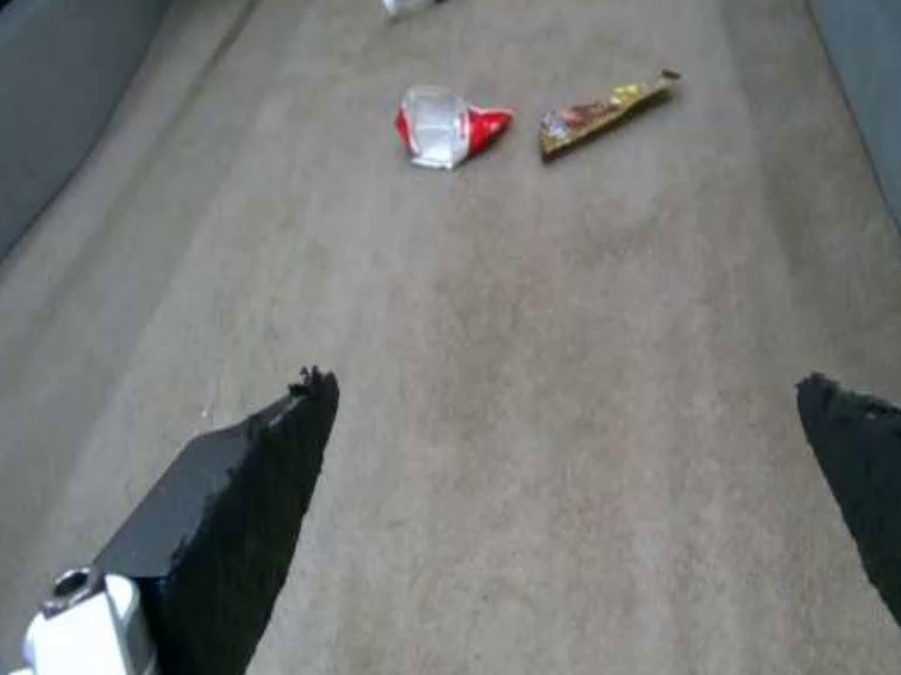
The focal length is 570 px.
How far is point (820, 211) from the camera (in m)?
0.600
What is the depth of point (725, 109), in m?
0.725
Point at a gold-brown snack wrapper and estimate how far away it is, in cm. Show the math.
Location: (570, 127)
Opposite edges: (539, 141), (671, 71)
Size in pixels = √((671 - 539)² + (141 - 71)²) = 149 px
Real size ≈ 19.6 cm
Distance = focal length · real size / size in pixels = 570 · 19.6 / 149 = 75.0 cm
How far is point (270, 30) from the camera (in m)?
1.174
